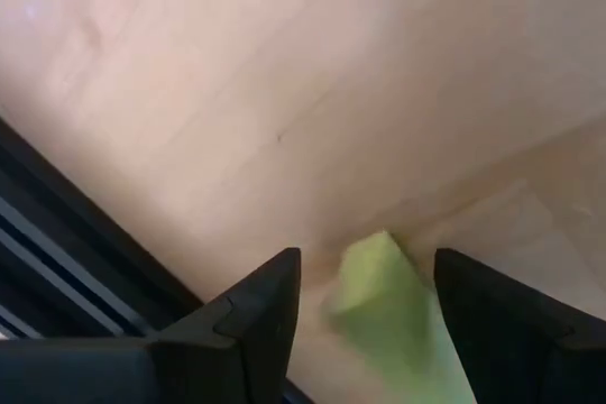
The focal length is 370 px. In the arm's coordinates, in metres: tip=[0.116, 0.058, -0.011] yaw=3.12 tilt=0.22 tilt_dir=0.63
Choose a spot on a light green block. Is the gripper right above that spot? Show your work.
Light green block: pixel (385, 309)
Going straight down, the gripper lands at: (365, 266)
Gap right in the picture ≈ 0.007 m
Gap up in the picture ≈ -0.016 m
Picture right, in the arm's axes = (cos(yaw), sin(yaw)) = (cos(3.12), sin(3.12)) = (-1.000, 0.022)
Picture up, in the arm's axes = (-sin(yaw), cos(yaw)) = (-0.022, -1.000)
Move = gap right * picture right + gap up * picture up = 0.007 * (-1.000, 0.022) + (-0.016) * (-0.022, -1.000) = (-0.007, 0.016) m
New position = tip + move = (0.116, 0.058) + (-0.007, 0.016) = (0.109, 0.074) m
Length of the move = sqrt((-0.007)^2 + 0.016^2) = 0.017 m
Lined up (within 0.02 m)? 0.017 < 0.02, so yes
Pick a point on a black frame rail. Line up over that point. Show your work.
Black frame rail: pixel (61, 225)
Going straight down, the gripper lands at: (365, 266)
Gap right in the picture ≈ -0.102 m
Gap up in the picture ≈ 0.006 m
Picture right, in the arm's axes = (cos(yaw), sin(yaw)) = (cos(3.12), sin(3.12)) = (-1.000, 0.022)
Picture up, in the arm's axes = (-sin(yaw), cos(yaw)) = (-0.022, -1.000)
Move = gap right * picture right + gap up * picture up = -0.102 * (-1.000, 0.022) + 0.006 * (-0.022, -1.000) = (0.102, -0.008) m
New position = tip + move = (0.116, 0.058) + (0.102, -0.008) = (0.218, 0.050) m
Length of the move = sqrt(0.102^2 + (-0.008)^2) = 0.102 m
Lined up before the move (within 0.02 m)? 0.102 >= 0.02, so no
